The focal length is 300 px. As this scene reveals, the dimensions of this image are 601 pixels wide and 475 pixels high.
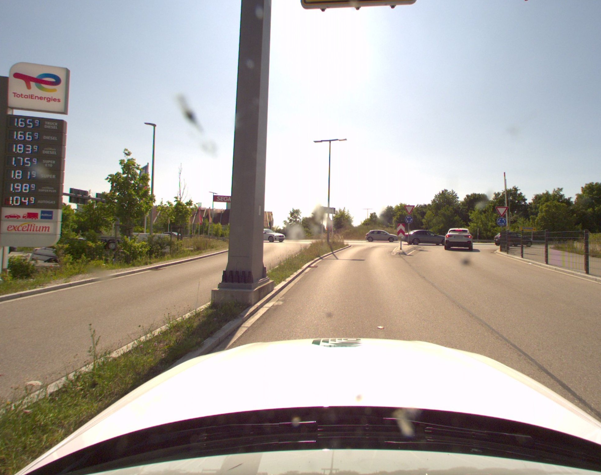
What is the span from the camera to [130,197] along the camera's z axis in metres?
14.7

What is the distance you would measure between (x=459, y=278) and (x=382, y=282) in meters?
2.53

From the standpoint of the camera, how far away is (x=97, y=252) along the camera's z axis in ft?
42.5

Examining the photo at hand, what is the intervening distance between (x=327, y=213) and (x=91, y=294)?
55.6 ft

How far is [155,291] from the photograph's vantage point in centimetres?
740

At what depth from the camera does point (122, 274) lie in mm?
9708

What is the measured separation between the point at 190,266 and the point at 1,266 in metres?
5.01

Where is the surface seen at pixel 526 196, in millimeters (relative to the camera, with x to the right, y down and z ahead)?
(55518, -9805, 67107)

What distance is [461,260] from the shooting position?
42.2 ft

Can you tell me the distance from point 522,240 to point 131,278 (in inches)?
618

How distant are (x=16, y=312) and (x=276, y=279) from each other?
4824 mm

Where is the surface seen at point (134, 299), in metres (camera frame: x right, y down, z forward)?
(-3.38, 1.25, 6.65)

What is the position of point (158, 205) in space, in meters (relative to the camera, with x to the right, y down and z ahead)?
(-8.62, -1.98, 19.54)

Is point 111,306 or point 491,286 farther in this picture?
point 491,286

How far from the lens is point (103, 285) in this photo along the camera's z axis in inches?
322

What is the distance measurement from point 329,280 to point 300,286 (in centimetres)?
103

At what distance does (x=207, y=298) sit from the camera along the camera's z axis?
6711mm

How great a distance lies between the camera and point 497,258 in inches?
530

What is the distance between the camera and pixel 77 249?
1252 cm

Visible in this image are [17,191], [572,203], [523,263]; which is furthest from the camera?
[572,203]

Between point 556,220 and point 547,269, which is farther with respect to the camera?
point 556,220

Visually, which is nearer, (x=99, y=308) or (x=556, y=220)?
(x=99, y=308)

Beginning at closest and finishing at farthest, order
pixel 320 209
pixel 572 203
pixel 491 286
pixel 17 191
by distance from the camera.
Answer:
pixel 491 286 → pixel 17 191 → pixel 320 209 → pixel 572 203
